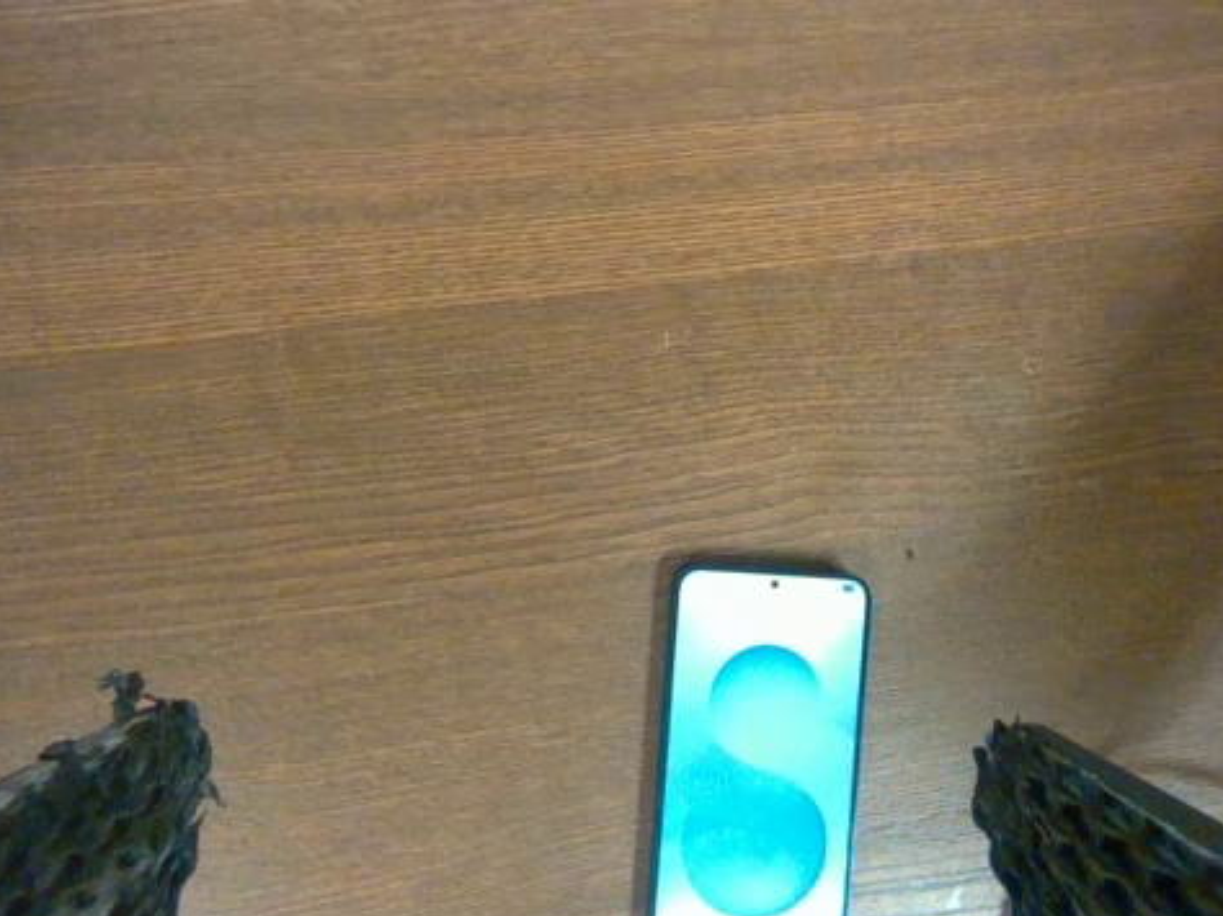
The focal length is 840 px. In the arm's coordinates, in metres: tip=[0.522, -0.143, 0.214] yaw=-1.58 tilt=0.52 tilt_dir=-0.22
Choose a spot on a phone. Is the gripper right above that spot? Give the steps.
Phone: at (767, 659)
Spot straight below the gripper: (535, 585)
Error right in the image ≈ 0.088 m
Error up in the image ≈ -0.028 m
Image right, in the arm's axes = (cos(yaw), sin(yaw)) = (cos(-1.58), sin(-1.58)) = (-0.009, -1.000)
Image up, in the arm's axes = (-sin(yaw), cos(yaw)) = (1.000, -0.009)
Move = error right * image right + error up * image up = 0.088 * (-0.009, -1.000) + (-0.028) * (1.000, -0.009) = (-0.029, -0.088) m
Goal = tip + move = (0.522, -0.143) + (-0.029, -0.088) = (0.493, -0.231) m
Distance to move = sqrt((-0.029)^2 + (-0.088)^2) = 0.093 m
Lined up (within 0.02 m)? 0.093 >= 0.02, so no
